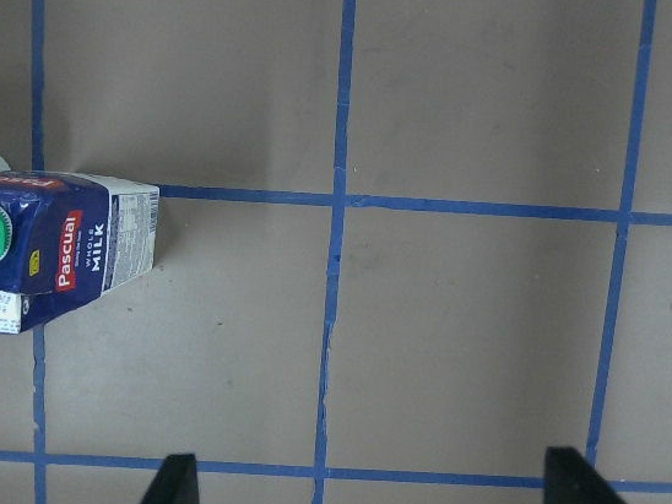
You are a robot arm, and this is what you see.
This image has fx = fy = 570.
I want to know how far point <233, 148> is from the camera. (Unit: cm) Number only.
46.2
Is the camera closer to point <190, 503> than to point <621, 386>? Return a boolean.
True
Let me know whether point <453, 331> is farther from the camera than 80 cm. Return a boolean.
False
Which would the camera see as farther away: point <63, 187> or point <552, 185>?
point <552, 185>
